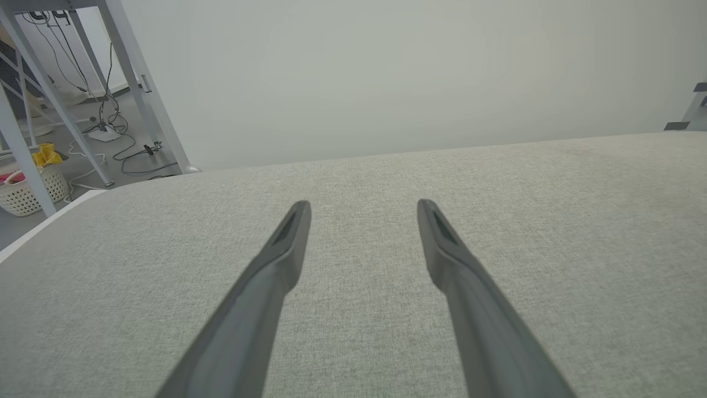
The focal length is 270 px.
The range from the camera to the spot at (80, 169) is one hundred twenty-one centimetres.
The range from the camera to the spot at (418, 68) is fifty-one centimetres.
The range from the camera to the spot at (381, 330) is seventeen centimetres.
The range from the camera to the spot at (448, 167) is thirty-three centimetres.
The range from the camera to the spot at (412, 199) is twenty-eight centimetres.
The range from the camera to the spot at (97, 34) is one hundred eighty-eight centimetres.
